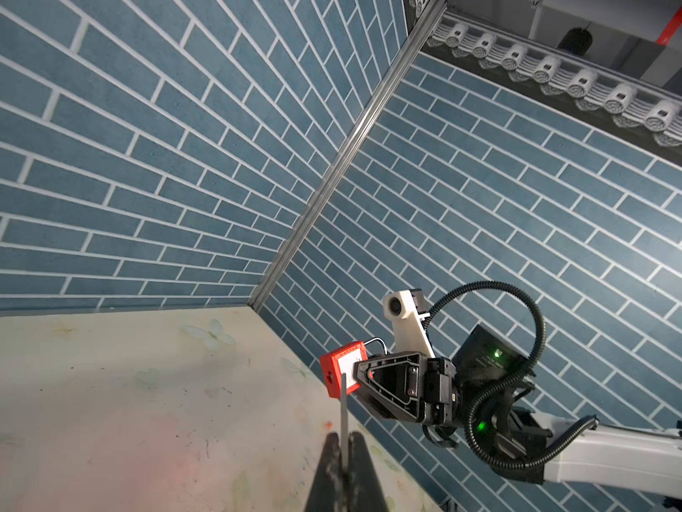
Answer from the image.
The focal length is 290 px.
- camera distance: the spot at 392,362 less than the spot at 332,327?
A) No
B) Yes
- B
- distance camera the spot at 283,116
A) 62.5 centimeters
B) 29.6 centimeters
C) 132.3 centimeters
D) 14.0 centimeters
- A
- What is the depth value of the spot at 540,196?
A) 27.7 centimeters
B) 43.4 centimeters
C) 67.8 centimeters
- C
